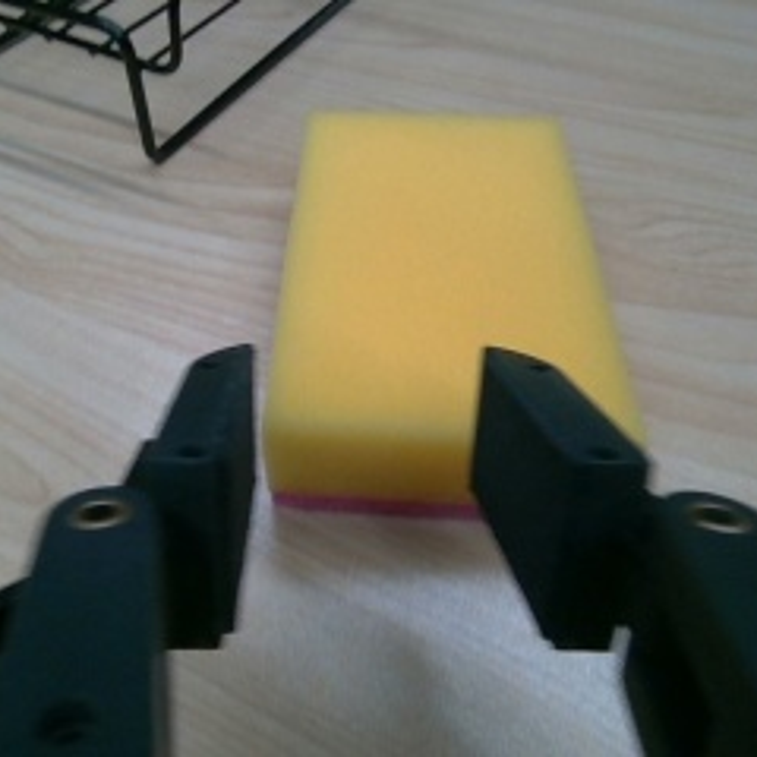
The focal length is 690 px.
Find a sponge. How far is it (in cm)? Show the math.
Pixel: (440, 260)
Edge pixels: (279, 313), (610, 313)
Size in pixels = 610 − 279 = 331 px
True size ≈ 7.1 cm
Distance = focal length × true size ÷ size in pixels = 690 × 7.1 ÷ 331 = 14.8 cm
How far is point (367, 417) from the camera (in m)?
0.129
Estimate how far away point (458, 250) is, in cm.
15.5
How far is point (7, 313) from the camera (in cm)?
18.5
